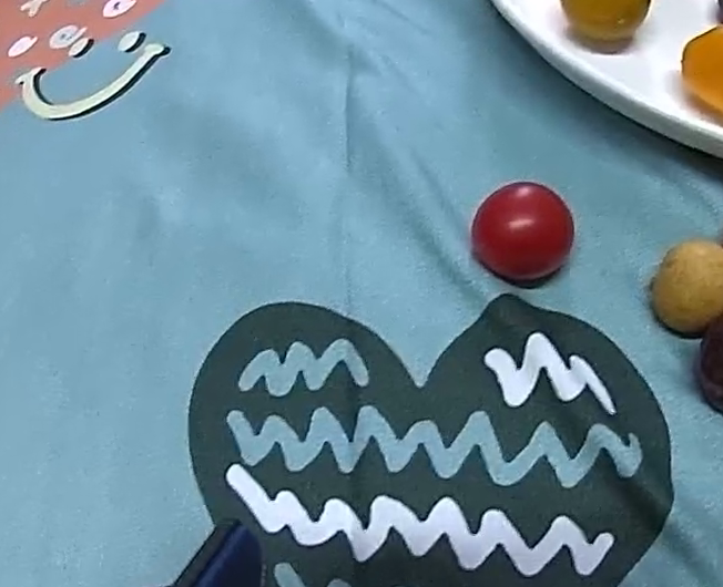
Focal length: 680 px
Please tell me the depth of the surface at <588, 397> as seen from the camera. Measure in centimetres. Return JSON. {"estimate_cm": 18.6}
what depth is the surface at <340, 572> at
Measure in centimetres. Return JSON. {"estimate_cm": 17.2}
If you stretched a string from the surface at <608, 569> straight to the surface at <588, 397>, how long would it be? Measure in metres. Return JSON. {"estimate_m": 0.051}
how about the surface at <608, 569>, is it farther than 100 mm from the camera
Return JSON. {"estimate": true}
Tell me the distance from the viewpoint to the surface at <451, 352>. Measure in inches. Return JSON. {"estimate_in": 7.9}
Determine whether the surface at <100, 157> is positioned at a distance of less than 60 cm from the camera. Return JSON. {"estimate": true}
